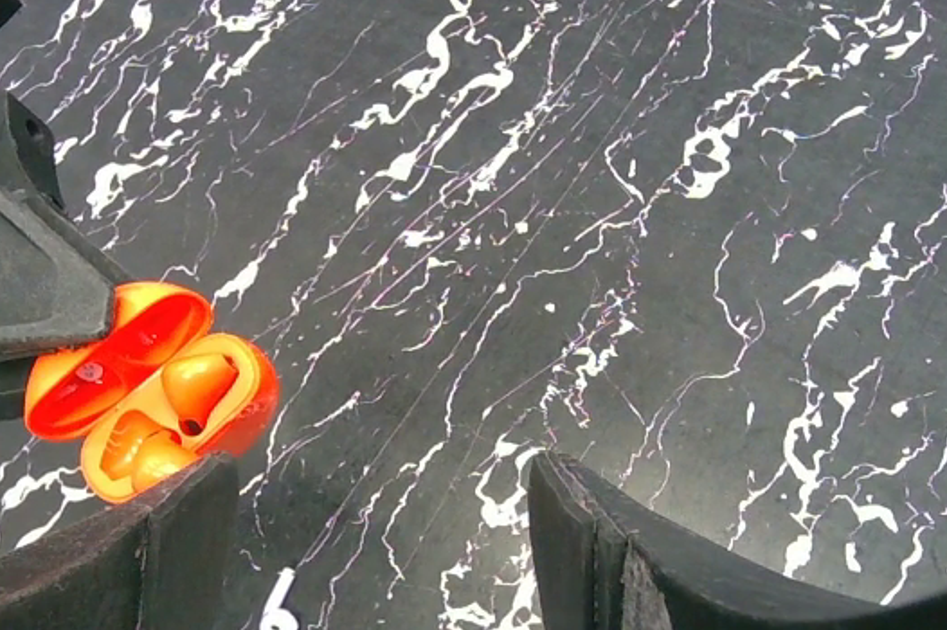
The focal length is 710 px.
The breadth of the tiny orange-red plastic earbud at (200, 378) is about 1.4 cm.
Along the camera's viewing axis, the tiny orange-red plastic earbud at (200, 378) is 15.6 cm out.
